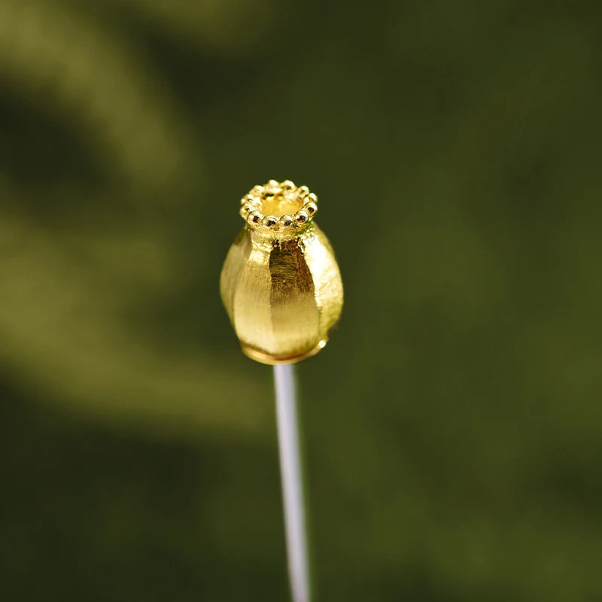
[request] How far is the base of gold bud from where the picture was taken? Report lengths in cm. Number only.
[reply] 6.1
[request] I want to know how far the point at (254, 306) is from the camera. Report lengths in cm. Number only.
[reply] 6.0
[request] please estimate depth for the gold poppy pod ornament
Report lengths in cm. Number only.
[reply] 5.9
